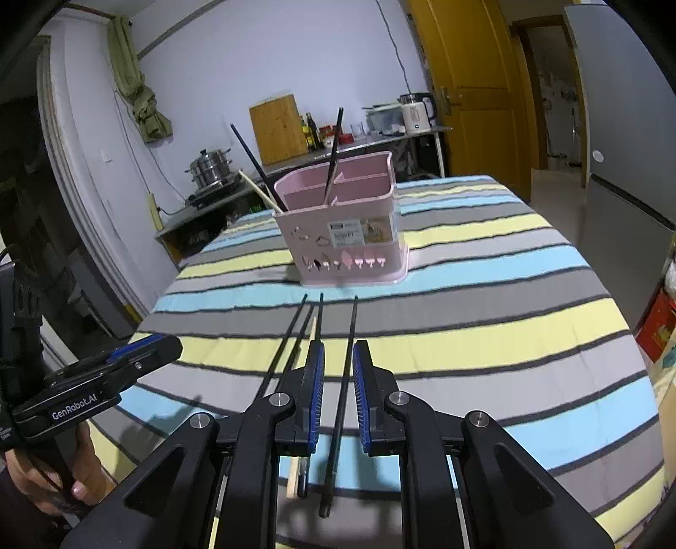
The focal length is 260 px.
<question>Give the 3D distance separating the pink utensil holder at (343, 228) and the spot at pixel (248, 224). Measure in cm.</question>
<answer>47.8 cm or so.</answer>
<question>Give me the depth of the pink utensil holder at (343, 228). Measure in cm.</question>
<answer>The depth is 28.4 cm.</answer>
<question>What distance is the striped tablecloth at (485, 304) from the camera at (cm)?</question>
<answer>Maybe 23.5 cm.</answer>
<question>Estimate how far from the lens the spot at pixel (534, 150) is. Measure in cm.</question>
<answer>210.9 cm from the camera.</answer>
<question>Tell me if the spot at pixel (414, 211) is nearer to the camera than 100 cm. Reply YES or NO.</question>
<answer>YES</answer>
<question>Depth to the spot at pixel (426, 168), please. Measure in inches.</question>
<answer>Looks like 62.5 in.</answer>
